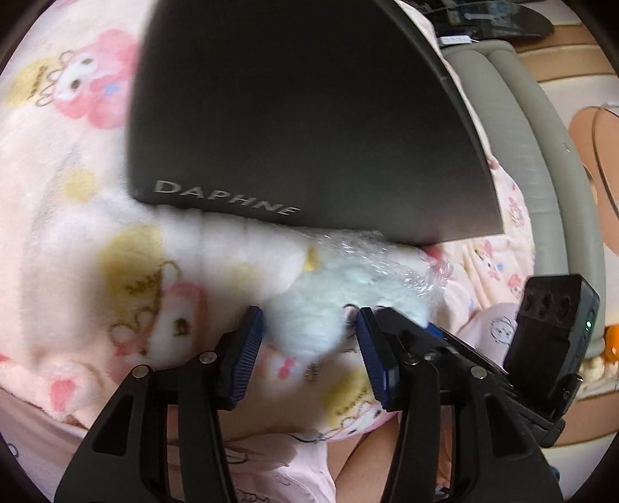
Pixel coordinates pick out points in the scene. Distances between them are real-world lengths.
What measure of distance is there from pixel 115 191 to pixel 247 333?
9.2cm

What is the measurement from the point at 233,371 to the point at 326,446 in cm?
11.8

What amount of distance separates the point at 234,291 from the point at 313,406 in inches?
3.63

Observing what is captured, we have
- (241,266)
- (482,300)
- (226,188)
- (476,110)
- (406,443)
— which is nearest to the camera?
(406,443)

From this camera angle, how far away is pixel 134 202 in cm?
9.0

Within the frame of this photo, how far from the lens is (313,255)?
0.14 m

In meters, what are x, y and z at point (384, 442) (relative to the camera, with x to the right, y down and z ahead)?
(0.073, 0.177, 0.165)

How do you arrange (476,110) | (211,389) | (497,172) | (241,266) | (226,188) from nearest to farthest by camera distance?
(211,389), (226,188), (241,266), (497,172), (476,110)

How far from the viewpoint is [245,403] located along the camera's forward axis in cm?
11.1

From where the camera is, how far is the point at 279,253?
0.14 metres

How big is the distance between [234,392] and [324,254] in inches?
3.91

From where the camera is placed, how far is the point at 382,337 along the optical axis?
9.8 cm

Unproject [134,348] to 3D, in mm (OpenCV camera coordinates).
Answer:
(-79, 43, 82)

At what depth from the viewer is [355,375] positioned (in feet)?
0.48

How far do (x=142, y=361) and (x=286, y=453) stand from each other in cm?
9.9

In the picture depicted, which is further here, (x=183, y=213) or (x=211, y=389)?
(x=183, y=213)

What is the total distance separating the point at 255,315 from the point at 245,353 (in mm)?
25

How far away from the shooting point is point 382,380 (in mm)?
76

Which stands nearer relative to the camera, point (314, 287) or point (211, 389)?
point (211, 389)

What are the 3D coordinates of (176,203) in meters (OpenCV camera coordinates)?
(-0.063, -0.024, 0.101)

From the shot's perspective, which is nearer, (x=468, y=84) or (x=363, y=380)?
(x=363, y=380)

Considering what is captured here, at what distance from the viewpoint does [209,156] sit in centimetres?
7.0

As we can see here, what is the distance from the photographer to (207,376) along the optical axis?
0.07m
